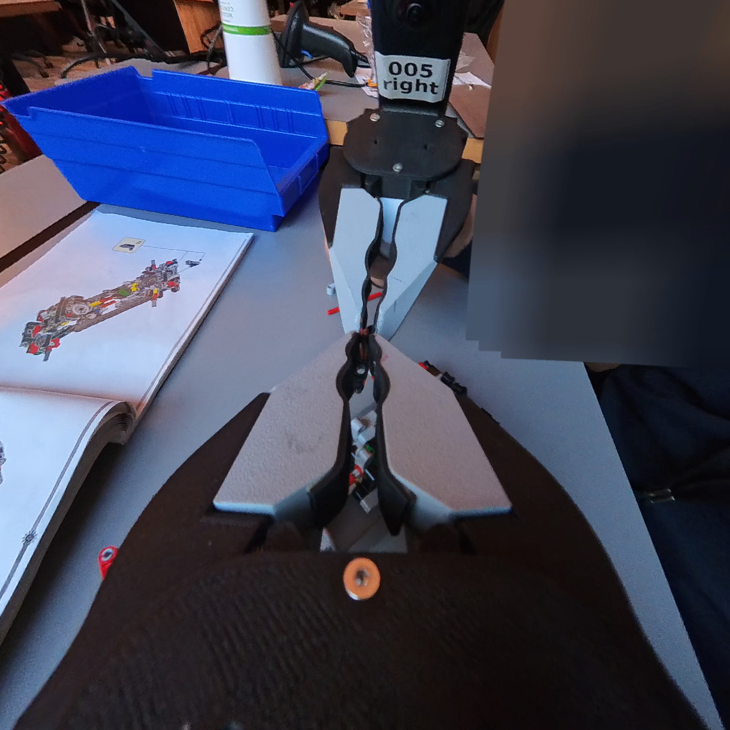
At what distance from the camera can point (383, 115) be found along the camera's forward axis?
0.625ft

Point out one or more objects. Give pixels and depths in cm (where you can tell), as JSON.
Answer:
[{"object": "blue bin", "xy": [170, 138], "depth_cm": 31.2}, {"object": "reddish-brown pin", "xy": [364, 332]}]

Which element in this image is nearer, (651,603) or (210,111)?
(651,603)

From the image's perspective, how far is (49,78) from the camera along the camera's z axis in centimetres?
290.5

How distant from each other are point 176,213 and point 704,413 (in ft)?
1.798

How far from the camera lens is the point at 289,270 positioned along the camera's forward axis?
34.2cm

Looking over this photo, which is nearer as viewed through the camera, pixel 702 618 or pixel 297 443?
pixel 297 443

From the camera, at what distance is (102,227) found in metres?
0.357

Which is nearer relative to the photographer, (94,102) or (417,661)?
(417,661)

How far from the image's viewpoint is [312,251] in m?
0.366

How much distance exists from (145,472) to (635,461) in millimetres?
365

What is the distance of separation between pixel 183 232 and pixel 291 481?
40.5 centimetres

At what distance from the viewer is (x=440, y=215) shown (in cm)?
17.4

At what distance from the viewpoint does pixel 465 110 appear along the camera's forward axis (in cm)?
49.0

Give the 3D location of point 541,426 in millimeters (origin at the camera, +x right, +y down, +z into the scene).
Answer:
(139, 49, 242)

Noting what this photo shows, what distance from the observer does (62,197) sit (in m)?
0.405

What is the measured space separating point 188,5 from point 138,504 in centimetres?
100.3

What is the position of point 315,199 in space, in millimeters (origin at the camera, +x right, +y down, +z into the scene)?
(-73, -244, 450)
